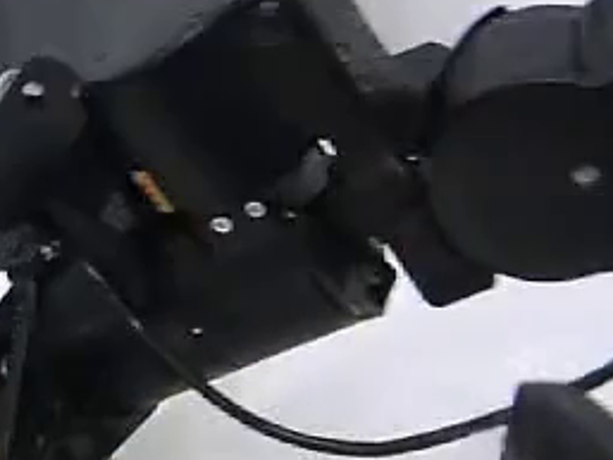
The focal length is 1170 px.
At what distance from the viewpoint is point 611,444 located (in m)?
0.106

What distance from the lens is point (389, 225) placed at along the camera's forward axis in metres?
0.347

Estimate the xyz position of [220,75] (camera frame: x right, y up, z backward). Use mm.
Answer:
(-23, 43, -322)

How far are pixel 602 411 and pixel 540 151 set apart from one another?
21.8 centimetres

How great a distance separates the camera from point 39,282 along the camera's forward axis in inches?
14.46

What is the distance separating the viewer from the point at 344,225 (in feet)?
1.146

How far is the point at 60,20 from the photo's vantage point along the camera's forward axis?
1.103 meters

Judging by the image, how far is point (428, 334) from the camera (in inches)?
24.59

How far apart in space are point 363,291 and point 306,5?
0.090 meters

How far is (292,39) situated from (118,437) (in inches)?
5.65

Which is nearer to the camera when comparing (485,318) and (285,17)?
(285,17)

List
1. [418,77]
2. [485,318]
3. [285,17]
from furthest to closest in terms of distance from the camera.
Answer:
[485,318] → [418,77] → [285,17]

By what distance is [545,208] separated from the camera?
33.5 cm

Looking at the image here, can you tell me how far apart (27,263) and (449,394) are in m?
0.271

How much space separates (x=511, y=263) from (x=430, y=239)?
23 millimetres

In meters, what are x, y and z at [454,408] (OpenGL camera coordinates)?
(0.068, -0.084, -0.576)

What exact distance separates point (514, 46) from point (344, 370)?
0.290 metres

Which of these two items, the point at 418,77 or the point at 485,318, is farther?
the point at 485,318

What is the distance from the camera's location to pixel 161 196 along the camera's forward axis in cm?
34.9

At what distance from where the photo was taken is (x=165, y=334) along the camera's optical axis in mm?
358

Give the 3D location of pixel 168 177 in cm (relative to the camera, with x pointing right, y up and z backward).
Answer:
(-4.0, 1.5, -33.9)

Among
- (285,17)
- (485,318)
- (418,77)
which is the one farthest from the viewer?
(485,318)
